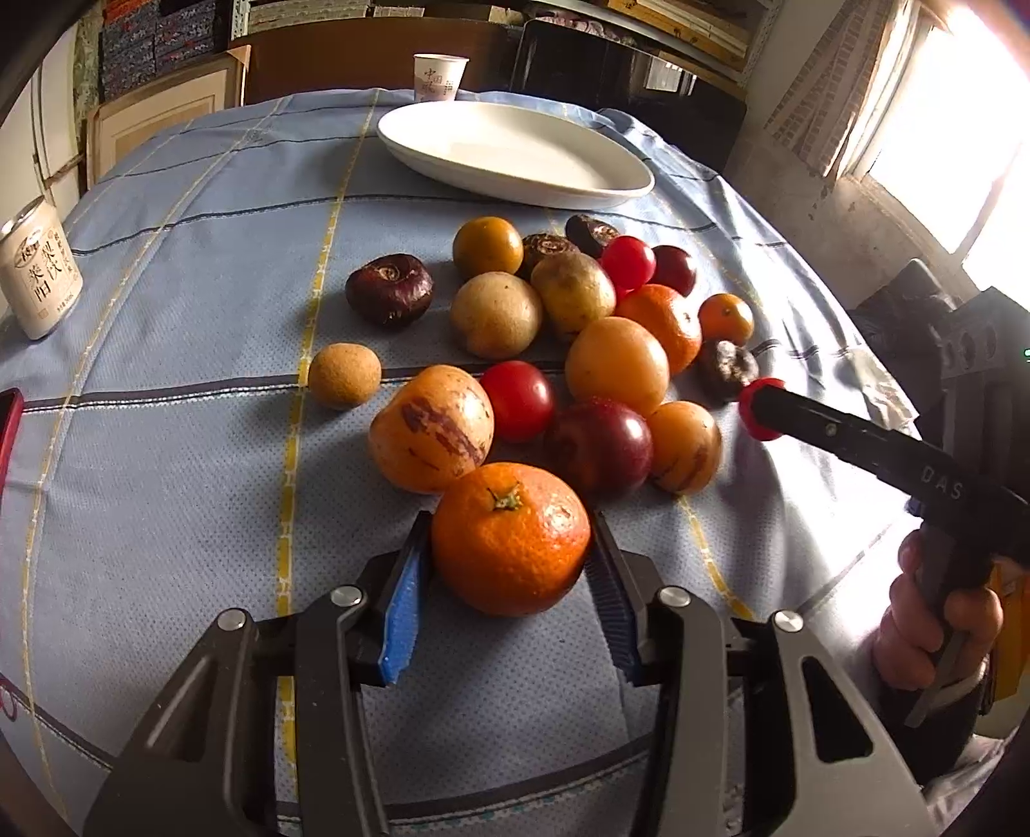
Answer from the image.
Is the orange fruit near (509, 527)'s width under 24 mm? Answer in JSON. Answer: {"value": false}
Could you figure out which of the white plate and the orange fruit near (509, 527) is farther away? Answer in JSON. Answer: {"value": "white plate"}
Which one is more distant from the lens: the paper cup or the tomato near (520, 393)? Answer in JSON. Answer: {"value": "paper cup"}
